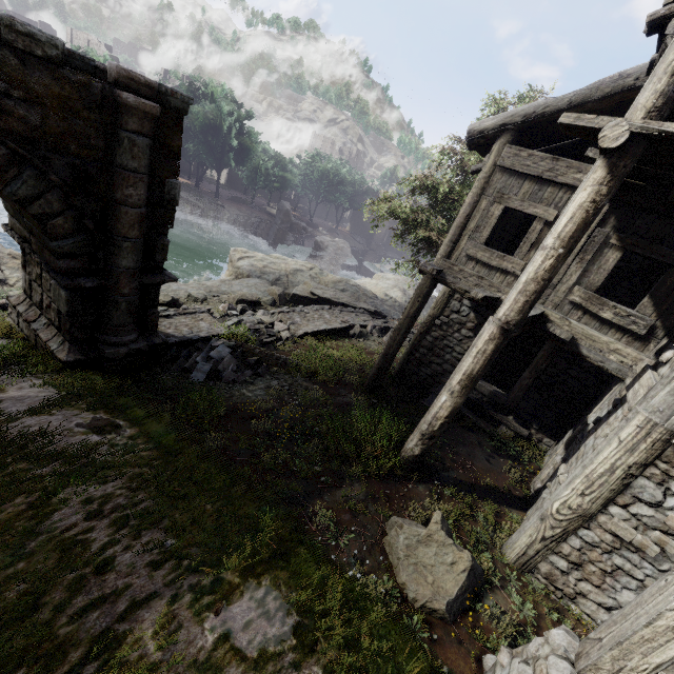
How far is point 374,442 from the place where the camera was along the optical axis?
23.4ft

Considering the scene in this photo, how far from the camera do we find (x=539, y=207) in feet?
22.9

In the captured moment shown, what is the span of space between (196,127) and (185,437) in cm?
4482

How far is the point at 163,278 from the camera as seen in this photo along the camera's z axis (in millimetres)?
7855

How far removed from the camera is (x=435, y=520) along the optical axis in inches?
199

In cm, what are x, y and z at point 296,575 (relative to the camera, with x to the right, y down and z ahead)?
(-50, 297, 419)

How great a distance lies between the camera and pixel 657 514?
170 inches

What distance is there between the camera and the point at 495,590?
16.3 feet

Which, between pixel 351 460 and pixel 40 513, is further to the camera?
pixel 351 460

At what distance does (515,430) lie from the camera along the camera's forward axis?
949 cm

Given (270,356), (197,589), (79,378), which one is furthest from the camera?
(270,356)

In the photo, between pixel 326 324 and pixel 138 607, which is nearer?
pixel 138 607

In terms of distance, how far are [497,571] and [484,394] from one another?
5.80 meters

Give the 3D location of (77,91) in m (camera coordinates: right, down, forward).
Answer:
(-4.09, -3.88, 5.31)

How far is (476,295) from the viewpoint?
7.47 m

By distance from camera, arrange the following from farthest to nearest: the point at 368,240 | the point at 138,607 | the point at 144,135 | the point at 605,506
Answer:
the point at 368,240, the point at 144,135, the point at 605,506, the point at 138,607

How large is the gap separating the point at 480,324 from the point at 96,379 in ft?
32.6

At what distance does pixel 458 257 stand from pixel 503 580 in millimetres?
6501

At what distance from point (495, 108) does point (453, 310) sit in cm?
939

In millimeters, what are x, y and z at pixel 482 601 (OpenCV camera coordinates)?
(2042, 3709, 4719)

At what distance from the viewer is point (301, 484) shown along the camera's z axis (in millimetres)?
5867

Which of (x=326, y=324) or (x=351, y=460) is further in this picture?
(x=326, y=324)

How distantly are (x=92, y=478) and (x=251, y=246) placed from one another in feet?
118
